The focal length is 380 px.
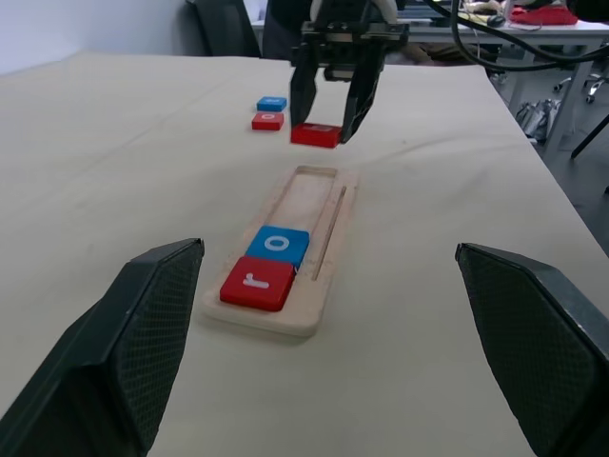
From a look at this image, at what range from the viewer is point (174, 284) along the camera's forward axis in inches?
3.12

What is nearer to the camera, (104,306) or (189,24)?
(104,306)

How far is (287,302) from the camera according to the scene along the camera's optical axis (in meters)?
0.17

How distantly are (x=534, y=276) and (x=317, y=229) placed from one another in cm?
15.5

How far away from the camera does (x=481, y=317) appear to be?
0.09 m

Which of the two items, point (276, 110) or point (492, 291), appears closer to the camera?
point (492, 291)

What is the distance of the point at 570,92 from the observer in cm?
160.7

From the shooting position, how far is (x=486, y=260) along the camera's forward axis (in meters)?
0.09

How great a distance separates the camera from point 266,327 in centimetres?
16.7

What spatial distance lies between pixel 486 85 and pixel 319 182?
0.36 meters

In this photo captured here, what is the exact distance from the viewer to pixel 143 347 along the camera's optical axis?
0.210 ft

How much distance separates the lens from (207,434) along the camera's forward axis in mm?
108

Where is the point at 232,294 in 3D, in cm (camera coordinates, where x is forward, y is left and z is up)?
(17.2, 3.3, -2.9)

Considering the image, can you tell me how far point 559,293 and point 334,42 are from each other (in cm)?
24.9

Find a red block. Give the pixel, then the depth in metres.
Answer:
(268,122), 0.352 metres

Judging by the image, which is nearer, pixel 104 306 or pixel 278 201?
pixel 104 306

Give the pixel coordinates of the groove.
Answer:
(307, 206)

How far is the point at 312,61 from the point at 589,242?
220 millimetres

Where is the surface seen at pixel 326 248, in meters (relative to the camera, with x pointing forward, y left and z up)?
(0.208, -0.012, -0.009)
